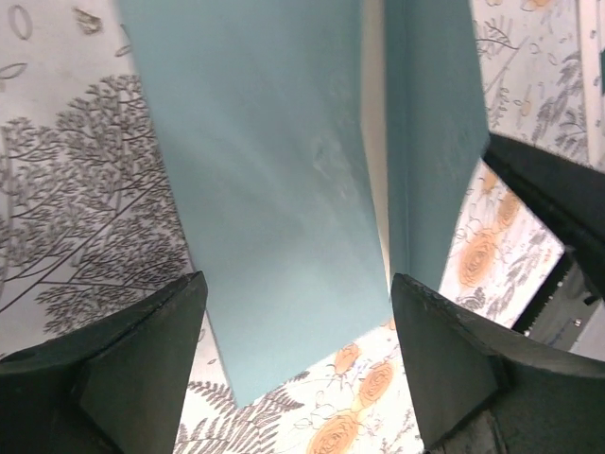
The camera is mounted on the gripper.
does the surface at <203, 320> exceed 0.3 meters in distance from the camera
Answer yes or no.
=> no
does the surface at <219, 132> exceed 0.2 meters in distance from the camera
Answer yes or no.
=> no
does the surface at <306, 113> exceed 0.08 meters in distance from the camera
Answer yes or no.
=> yes
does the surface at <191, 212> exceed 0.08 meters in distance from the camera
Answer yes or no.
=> yes
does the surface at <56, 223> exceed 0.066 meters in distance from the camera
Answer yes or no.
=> yes
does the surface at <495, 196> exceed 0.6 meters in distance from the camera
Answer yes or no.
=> no
